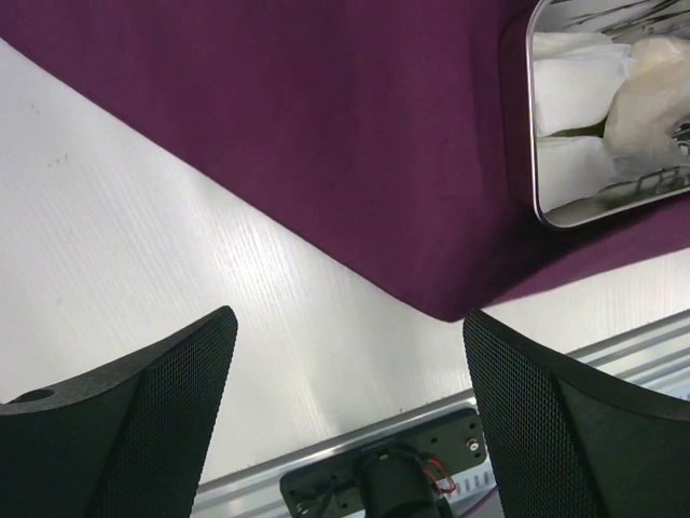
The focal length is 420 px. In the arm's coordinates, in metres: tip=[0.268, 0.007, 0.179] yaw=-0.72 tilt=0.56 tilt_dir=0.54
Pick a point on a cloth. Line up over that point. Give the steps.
Cloth: at (348, 118)
Where the gripper would land: (306, 214)
Offset right in the image ~ 0.030 m
Offset up in the image ~ 0.067 m
Image right, in the arm's axes = (cos(yaw), sin(yaw)) = (cos(-0.72), sin(-0.72)) = (0.752, -0.659)
Image up, in the arm's axes = (-sin(yaw), cos(yaw)) = (0.659, 0.752)
Move = offset right * image right + offset up * image up = 0.030 * (0.752, -0.659) + 0.067 * (0.659, 0.752) = (0.067, 0.031) m
Goal = tip + move = (0.268, 0.007) + (0.067, 0.031) = (0.335, 0.038) m
Distance to move = sqrt(0.067**2 + 0.031**2) = 0.074 m
Lined up before moving (within 0.02 m)? 0.074 >= 0.02, so no
